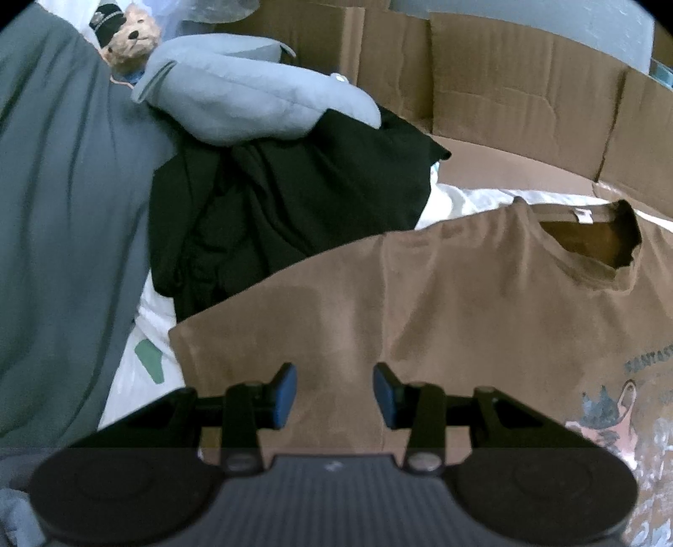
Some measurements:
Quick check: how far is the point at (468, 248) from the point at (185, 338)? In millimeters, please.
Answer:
274 mm
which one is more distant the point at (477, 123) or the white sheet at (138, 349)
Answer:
the point at (477, 123)
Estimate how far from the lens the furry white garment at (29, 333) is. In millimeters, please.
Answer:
I can't see the furry white garment here.
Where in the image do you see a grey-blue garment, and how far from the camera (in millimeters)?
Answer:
(248, 105), 219 mm
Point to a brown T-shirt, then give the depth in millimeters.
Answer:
(483, 319), 239 mm
